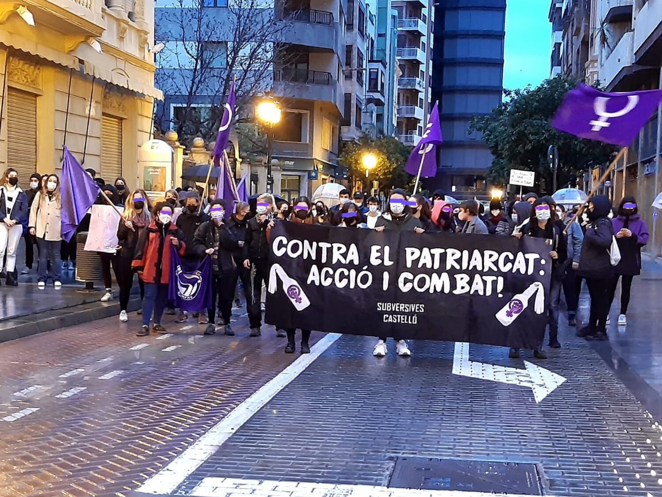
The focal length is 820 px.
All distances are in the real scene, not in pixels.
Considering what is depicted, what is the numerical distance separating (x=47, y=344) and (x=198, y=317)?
2630 millimetres

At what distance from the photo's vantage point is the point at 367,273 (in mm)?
9281

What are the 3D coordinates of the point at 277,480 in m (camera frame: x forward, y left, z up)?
(5.14, 0.34, -1.46)

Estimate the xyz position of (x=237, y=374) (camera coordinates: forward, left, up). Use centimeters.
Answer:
(827, 95, -127)

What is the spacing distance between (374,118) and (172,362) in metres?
63.4

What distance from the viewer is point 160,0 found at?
42.8 meters

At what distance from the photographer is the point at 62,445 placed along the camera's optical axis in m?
5.85

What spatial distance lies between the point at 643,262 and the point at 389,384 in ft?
66.8

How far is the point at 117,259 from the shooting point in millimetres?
11148

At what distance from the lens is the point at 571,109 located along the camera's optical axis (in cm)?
1018

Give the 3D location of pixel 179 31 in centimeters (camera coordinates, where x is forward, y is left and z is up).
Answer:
(3866, 716, 1023)

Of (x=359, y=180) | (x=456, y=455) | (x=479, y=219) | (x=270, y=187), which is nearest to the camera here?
(x=456, y=455)

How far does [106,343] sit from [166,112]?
31.3m

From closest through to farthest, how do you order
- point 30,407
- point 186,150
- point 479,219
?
point 30,407
point 479,219
point 186,150

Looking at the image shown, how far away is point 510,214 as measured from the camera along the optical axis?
1747 centimetres

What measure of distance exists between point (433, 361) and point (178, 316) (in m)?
4.67

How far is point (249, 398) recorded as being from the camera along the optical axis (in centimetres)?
728

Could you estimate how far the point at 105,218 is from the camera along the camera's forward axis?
489 inches

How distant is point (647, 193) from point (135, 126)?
17209mm

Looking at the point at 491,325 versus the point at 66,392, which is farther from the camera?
the point at 491,325

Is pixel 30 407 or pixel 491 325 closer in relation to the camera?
pixel 30 407

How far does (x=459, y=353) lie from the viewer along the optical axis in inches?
388

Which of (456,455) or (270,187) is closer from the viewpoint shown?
(456,455)
